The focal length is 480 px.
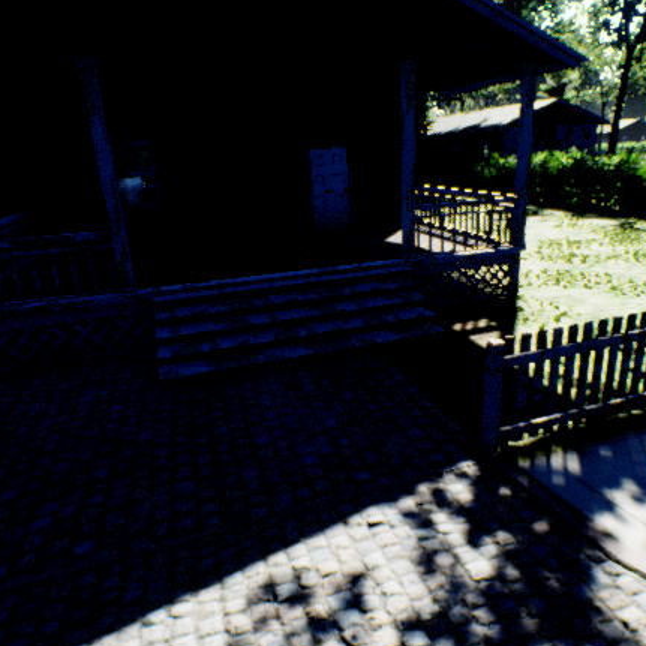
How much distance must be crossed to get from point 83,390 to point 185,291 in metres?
2.10

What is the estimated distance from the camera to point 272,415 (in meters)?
6.04

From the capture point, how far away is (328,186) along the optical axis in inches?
521

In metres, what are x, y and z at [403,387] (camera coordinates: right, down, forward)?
(1.11, 0.87, 6.51)

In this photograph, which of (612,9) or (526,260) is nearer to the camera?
(526,260)

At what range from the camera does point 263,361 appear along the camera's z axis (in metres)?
7.20

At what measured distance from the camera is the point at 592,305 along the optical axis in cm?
922

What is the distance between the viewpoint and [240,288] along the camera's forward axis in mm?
8119

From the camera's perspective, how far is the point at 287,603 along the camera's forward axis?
138 inches

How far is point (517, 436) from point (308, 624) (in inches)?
114

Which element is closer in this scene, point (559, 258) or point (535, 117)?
point (559, 258)

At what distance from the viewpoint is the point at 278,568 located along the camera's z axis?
3.82 m

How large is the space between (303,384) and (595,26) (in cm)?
4658

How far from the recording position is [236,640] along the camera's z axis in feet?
10.7

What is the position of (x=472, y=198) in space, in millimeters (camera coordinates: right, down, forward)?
(9318, -7724, 28992)

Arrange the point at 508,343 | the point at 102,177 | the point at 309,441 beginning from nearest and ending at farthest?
the point at 508,343 → the point at 309,441 → the point at 102,177

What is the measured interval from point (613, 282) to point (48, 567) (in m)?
11.3

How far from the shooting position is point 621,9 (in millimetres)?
40054

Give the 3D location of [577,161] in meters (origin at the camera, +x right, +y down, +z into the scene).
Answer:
(12.33, -7.83, 22.31)

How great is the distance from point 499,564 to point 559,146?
47303 mm

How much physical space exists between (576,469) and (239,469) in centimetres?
334

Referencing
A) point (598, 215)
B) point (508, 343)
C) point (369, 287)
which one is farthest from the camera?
point (598, 215)

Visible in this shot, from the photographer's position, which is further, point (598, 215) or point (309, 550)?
point (598, 215)
